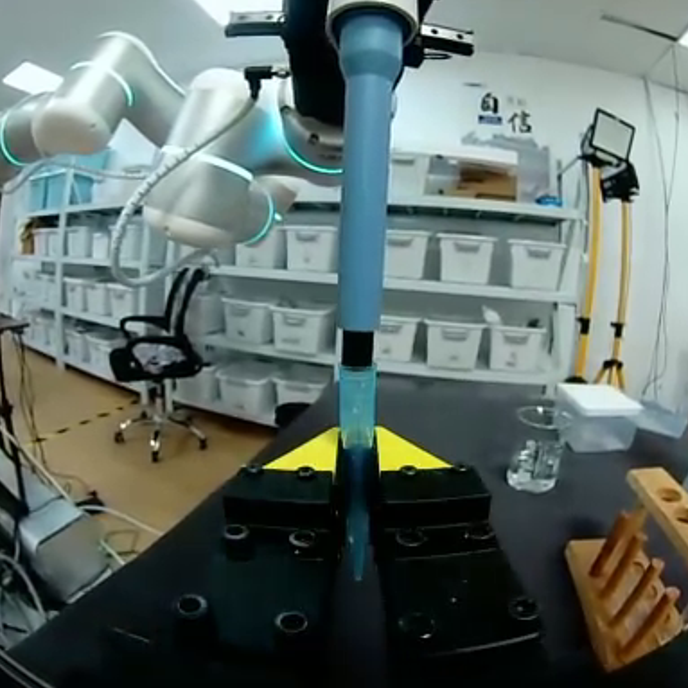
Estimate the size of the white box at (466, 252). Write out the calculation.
Actual size ≈ 22.7 cm
Edges: (466, 236), (466, 282)
Apparent size = 282 - 236 = 46 px
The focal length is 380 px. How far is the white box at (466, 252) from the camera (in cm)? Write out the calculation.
Distance = focal length * actual size / apparent size = 380 * 22.7 / 46 = 187.5 cm
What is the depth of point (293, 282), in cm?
235.0
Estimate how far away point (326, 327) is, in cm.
195.5
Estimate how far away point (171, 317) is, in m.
1.888
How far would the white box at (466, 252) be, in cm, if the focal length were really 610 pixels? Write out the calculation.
Distance = focal length * actual size / apparent size = 610 * 22.7 / 46 = 301.0 cm
